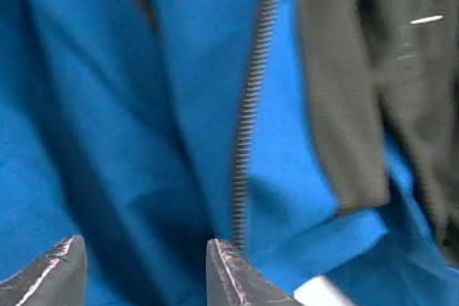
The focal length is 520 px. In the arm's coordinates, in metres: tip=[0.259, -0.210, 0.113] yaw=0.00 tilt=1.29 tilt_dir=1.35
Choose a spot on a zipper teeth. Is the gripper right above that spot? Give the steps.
Zipper teeth: at (259, 67)
Where the gripper would land: (22, 287)
Gap right in the picture ≈ 0.044 m
Gap up in the picture ≈ 0.073 m
Picture right, in the arm's axes = (cos(yaw), sin(yaw)) = (cos(0.00), sin(0.00)) = (1.000, 0.000)
Picture up, in the arm's axes = (-sin(yaw), cos(yaw)) = (0.000, 1.000)
Move = gap right × picture right + gap up × picture up = 0.044 × (1.000, 0.000) + 0.073 × (0.000, 1.000) = (0.044, 0.073) m
New position = tip + move = (0.259, -0.210) + (0.044, 0.073) = (0.303, -0.137) m
Length of the move = √(0.044² + 0.073²) = 0.085 m
Lined up (within 0.02 m)? 0.085 ≥ 0.02, so no
